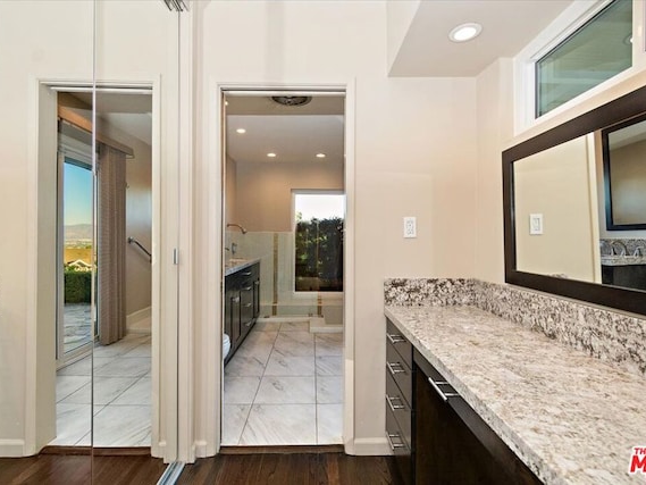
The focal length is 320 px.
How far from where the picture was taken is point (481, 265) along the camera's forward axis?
6.43ft

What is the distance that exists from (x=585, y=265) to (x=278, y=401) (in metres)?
2.24

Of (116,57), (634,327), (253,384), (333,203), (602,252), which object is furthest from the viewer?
(333,203)

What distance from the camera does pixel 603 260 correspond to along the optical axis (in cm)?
117

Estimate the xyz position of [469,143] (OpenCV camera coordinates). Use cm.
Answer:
(91, -61, 203)

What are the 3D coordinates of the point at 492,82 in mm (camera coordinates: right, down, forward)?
(961, -911, 1858)

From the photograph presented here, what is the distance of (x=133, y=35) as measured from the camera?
1.85 m

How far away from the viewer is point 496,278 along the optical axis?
182 cm

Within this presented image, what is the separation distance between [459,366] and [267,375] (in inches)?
97.4

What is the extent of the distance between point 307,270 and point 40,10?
435 centimetres

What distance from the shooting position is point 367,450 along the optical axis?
1.96m

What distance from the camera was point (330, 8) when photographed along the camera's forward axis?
198cm

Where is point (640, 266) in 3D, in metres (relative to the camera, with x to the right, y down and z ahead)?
(1.00, 0.07, 1.03)

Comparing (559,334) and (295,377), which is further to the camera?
(295,377)

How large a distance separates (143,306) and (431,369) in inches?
66.0

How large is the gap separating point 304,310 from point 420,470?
4011 millimetres

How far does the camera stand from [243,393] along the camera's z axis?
2.73m

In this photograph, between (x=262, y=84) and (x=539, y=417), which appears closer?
(x=539, y=417)

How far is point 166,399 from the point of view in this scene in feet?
6.13

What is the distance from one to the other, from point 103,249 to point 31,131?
2.12ft

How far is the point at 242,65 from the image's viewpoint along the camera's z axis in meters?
1.97

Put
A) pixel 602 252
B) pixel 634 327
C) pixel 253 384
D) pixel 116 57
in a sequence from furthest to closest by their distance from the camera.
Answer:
pixel 253 384 → pixel 116 57 → pixel 602 252 → pixel 634 327

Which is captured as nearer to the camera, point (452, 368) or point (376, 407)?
point (452, 368)
